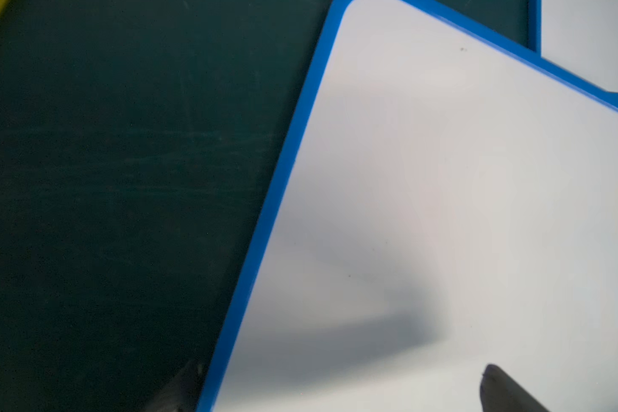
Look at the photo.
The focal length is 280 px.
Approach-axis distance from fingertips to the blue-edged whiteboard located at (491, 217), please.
about 0.059 metres
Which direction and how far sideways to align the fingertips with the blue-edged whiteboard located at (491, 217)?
0.075 metres right
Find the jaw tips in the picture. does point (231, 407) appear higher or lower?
lower
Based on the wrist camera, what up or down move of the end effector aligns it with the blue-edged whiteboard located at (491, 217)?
0.018 metres up
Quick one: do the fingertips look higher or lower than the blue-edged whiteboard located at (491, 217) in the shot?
lower
